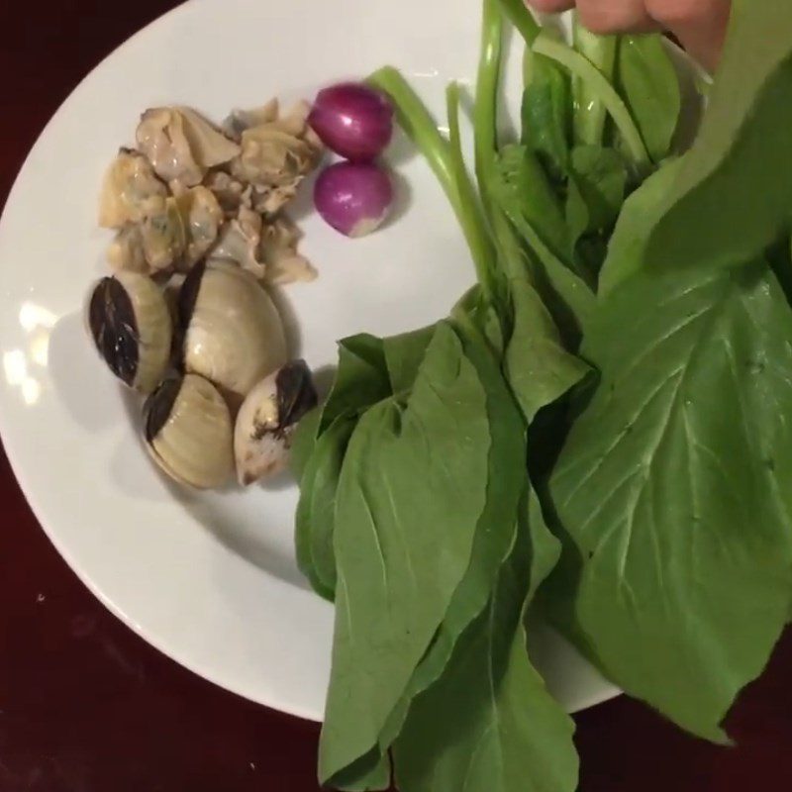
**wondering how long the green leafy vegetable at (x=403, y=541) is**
15.5 centimeters

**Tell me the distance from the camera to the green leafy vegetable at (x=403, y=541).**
53.1 centimeters

